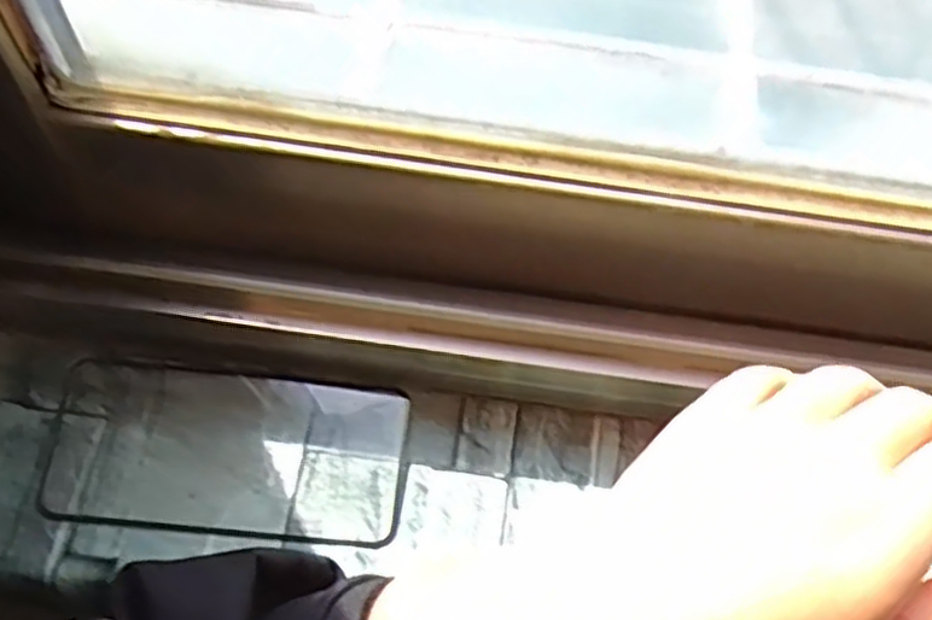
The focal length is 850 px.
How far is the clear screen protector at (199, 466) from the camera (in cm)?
35.0
